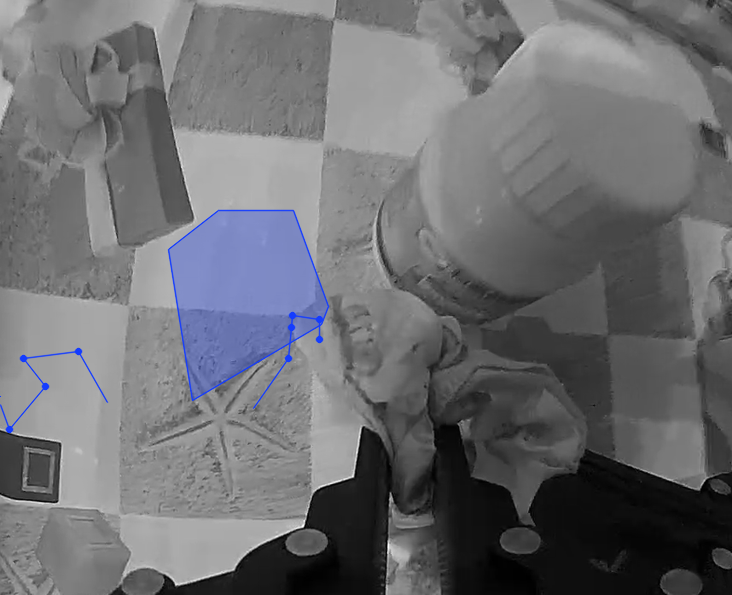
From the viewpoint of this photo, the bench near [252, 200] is 17.8 centimeters away.
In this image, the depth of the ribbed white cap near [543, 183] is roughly 9.8 centimeters.
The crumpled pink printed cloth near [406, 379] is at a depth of 11.4 centimeters.
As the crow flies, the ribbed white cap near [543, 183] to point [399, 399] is 5.5 centimeters.
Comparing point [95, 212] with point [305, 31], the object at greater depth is point [305, 31].
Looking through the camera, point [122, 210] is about 16.3 centimeters away.
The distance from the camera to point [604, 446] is 19.2 centimeters.
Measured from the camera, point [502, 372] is 11.7 centimeters away.
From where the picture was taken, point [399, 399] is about 11.3 centimeters away.
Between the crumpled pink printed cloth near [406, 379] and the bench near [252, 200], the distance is 9.6 centimeters.
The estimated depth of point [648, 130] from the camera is 9.8 centimeters.
